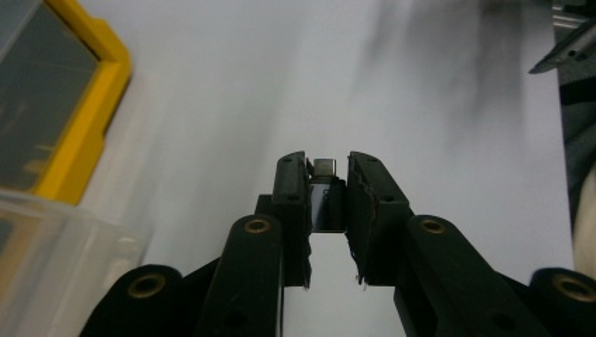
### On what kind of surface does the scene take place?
A plain white tabletop

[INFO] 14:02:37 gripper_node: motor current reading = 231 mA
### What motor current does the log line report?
231 mA

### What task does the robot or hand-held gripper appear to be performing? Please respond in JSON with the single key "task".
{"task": "grasping or holding a small dark object with a metallic tip"}

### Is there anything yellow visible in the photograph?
Yes, there is a yellow-framed object in view.

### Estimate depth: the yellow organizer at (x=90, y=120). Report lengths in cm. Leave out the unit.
21.9

